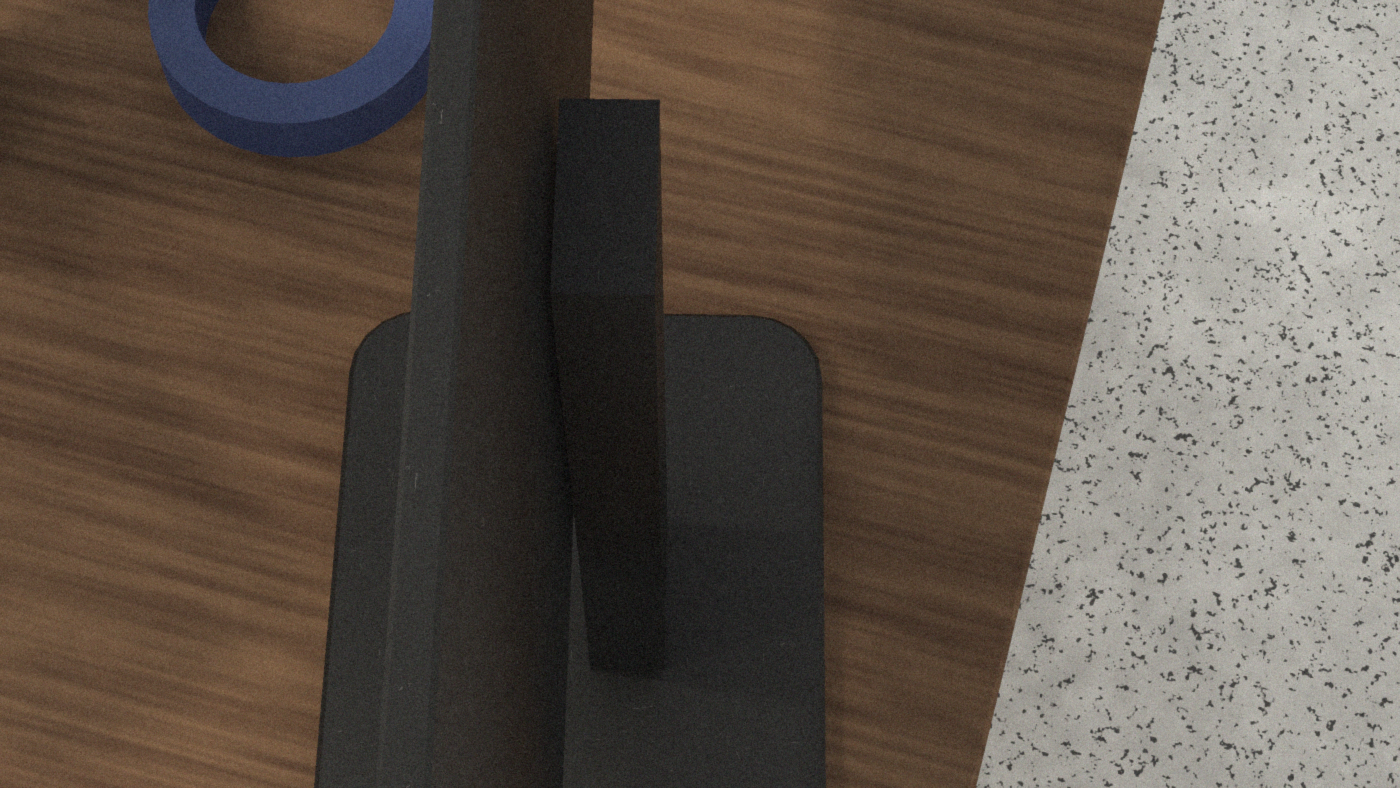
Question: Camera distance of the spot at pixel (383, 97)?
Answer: 909 mm

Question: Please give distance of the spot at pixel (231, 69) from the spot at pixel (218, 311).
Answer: 93 mm

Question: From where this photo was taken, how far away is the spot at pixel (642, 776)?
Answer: 807 mm

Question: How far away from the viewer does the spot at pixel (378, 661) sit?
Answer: 824 mm

